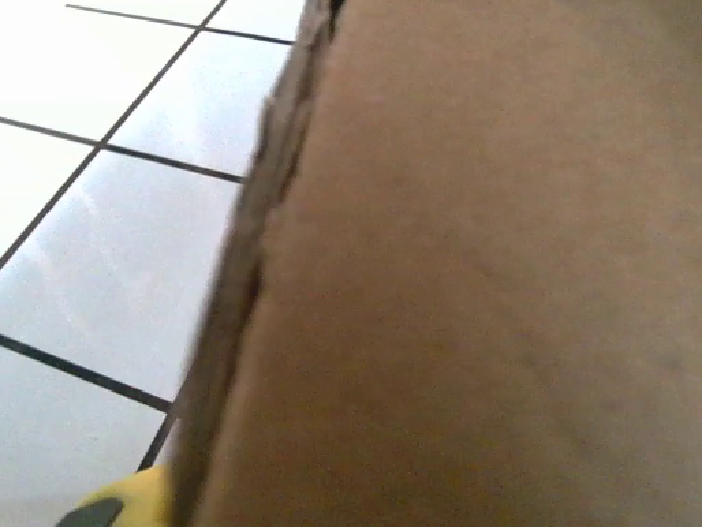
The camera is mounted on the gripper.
| camera-to-spot at [217, 212] distance | 22.4 centimetres |
| camera-to-spot at [6, 496] distance | 16.2 centimetres |
| camera-to-spot at [11, 189] distance | 23.3 centimetres |
| camera-to-spot at [63, 419] distance | 17.5 centimetres |
